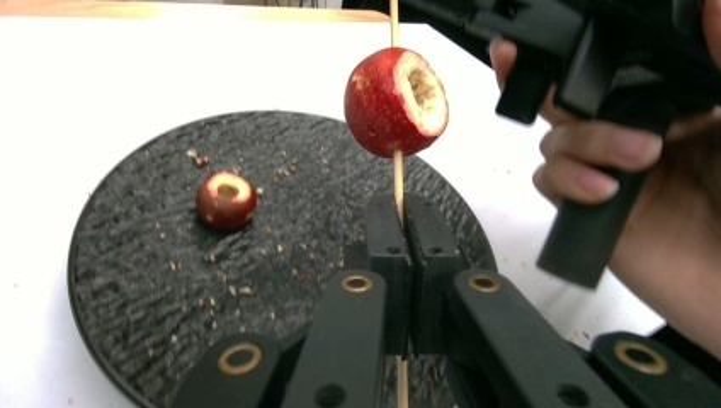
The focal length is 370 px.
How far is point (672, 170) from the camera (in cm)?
14.2
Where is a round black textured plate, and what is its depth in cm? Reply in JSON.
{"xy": [175, 284], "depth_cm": 16.1}
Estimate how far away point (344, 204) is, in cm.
23.0
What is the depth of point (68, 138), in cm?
22.0
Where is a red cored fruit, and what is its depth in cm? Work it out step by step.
Position in the image: (397, 104)
Edges: (370, 56), (418, 150)
Apparent span = √((418 − 370)² + (150 − 56)²) = 106 px
Actual span ≈ 2.5 cm
Depth = focal length × actual span / apparent span = 370 × 2.5 / 106 = 8.7 cm
